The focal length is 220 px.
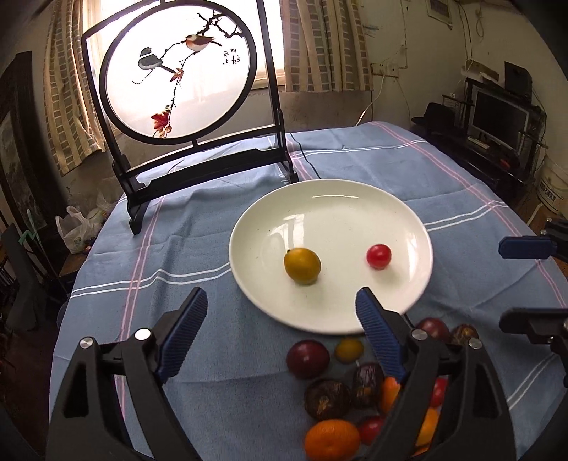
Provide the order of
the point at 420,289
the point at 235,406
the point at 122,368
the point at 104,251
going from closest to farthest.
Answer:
the point at 122,368 < the point at 235,406 < the point at 420,289 < the point at 104,251

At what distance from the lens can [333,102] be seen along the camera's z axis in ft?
3.252

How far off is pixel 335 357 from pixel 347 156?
1.475 ft

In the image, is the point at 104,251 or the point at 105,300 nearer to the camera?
the point at 105,300

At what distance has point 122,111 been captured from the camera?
0.902 ft

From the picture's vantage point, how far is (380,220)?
30.3 cm

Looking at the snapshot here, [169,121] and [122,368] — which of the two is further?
[169,121]

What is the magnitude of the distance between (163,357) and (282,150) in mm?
416

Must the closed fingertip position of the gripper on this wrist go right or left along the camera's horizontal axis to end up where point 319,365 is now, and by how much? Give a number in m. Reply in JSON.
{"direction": "right", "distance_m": 0.033}

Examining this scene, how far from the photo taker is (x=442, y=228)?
0.282m

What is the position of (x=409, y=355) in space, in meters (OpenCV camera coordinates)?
(0.048, 0.046, 0.062)

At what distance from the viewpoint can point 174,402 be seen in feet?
0.492

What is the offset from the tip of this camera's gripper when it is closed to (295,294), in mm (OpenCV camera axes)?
(16, 33, 104)

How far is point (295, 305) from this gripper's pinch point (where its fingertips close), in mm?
102

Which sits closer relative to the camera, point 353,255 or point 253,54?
point 353,255

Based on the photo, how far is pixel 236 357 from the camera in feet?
0.627

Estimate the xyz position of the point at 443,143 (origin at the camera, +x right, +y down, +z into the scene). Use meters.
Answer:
(0.894, -0.497, 0.880)

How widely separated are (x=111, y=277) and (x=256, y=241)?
0.262 metres

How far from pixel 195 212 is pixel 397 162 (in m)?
0.460

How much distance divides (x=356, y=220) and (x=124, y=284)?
0.374m

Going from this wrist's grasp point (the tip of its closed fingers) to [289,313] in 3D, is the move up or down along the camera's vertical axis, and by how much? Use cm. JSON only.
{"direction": "down", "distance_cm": 4.4}

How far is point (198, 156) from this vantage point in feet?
1.910

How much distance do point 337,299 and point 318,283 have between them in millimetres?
31

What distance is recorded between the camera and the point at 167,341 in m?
0.069

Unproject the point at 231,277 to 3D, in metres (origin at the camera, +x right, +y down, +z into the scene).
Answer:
(-0.064, 0.056, 0.271)

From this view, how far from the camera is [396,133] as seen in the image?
574 mm

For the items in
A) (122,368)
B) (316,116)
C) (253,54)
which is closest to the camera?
(122,368)
